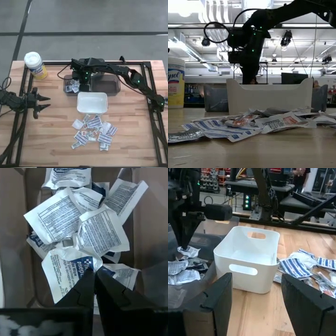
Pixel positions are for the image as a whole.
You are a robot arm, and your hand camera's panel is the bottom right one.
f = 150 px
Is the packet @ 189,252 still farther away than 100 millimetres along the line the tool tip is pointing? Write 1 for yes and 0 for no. 1
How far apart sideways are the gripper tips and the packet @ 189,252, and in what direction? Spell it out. left one hundred forty-one millimetres
